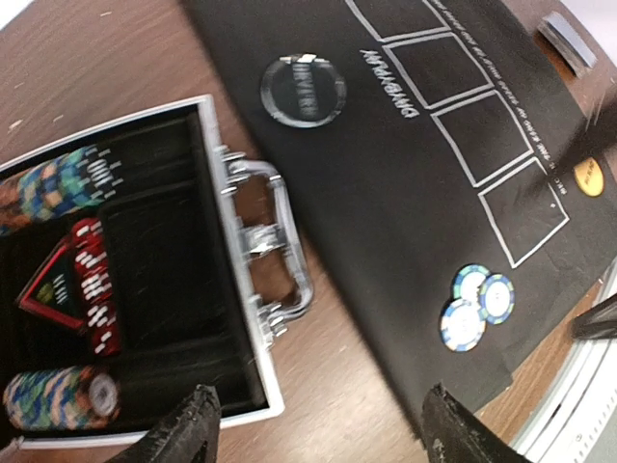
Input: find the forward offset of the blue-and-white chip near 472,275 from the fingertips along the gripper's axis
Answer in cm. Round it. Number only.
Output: 14
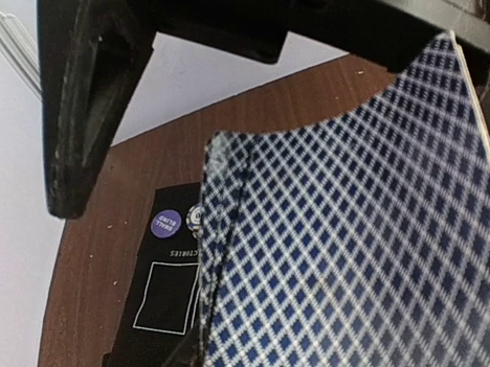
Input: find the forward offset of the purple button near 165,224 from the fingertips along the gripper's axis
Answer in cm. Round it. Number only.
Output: 31
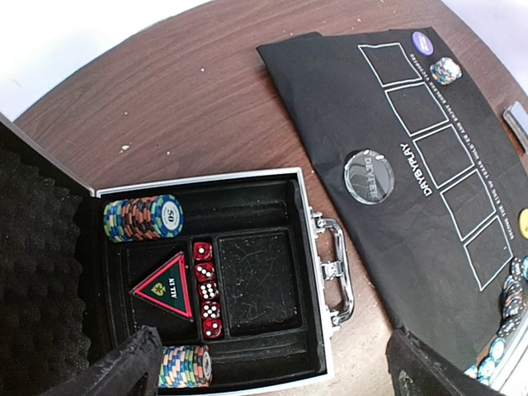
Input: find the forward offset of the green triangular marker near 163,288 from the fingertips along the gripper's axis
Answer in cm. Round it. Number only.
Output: 12
